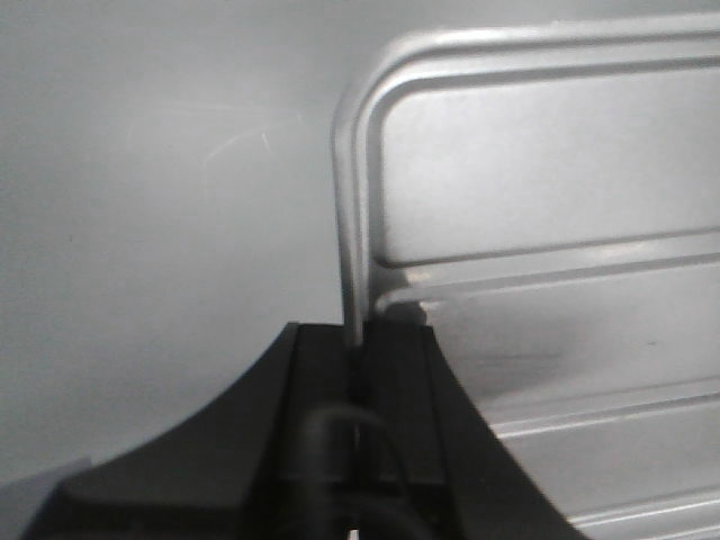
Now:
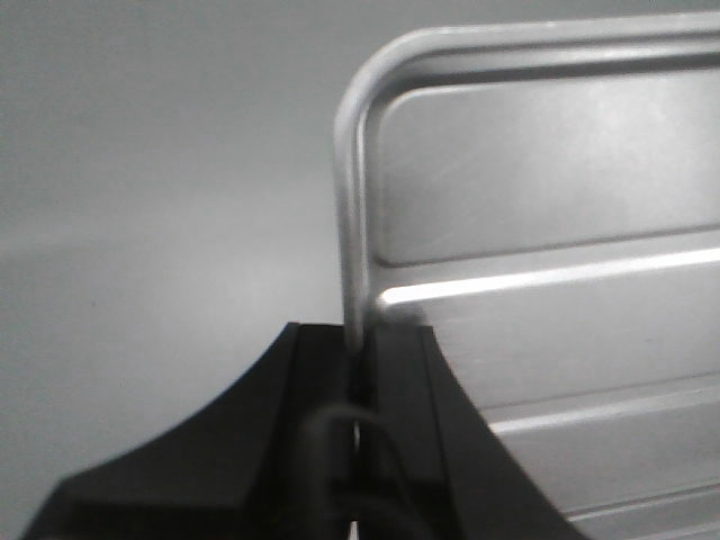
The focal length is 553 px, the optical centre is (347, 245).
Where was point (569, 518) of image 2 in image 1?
[566, 516]
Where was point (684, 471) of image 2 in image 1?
[682, 470]
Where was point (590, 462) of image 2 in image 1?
[586, 461]
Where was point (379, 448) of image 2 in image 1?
on the gripper
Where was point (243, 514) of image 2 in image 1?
on the gripper
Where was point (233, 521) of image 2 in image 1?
on the gripper
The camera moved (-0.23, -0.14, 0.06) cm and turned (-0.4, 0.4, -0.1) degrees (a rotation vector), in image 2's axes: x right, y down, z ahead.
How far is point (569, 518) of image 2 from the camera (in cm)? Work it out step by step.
Match in image 1: (566, 516)
Lens distortion: small
Corrected for the turn = (566, 516) rotated by (0.4, -0.4, 0.1) degrees = (560, 511)
Parallax in x = 560 − 569 = -9 px, too small to triangulate
Depth ≈ 15.6 cm
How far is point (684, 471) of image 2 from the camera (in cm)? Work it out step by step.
Match in image 1: (682, 470)
Lens distortion: small
Corrected for the turn = (682, 470) rotated by (0.4, -0.4, 0.1) degrees = (675, 465)
Parallax in x = 675 − 684 = -9 px, too small to triangulate
Depth ≈ 15.7 cm
